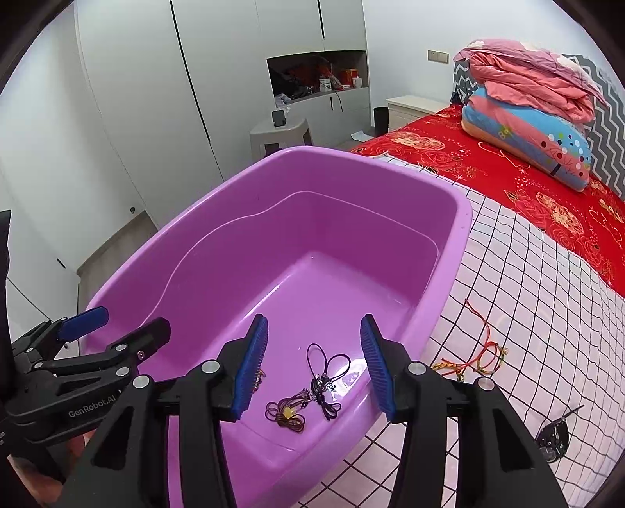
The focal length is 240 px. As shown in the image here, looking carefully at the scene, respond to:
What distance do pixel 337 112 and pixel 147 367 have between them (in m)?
2.08

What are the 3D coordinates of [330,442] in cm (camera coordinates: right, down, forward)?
(0.8, 8.2, 9.0)

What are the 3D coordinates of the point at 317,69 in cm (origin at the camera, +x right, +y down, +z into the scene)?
(3.1, -178.2, 163.8)

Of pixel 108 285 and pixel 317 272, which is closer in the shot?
pixel 108 285

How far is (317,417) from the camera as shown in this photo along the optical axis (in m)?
0.25

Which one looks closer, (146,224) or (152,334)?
(152,334)

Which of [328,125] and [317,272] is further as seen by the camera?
[328,125]

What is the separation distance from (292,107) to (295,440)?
1.81 m

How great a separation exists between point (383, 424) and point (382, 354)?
0.712ft

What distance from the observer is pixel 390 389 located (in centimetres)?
7.3

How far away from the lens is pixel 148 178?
1056 mm

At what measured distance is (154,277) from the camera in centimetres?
22.4

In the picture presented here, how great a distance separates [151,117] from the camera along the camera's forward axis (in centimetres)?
86.7

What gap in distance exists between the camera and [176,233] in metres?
0.23

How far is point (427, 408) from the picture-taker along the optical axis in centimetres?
6.0

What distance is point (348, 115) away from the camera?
1793 millimetres

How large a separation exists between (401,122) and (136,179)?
5.793 feet
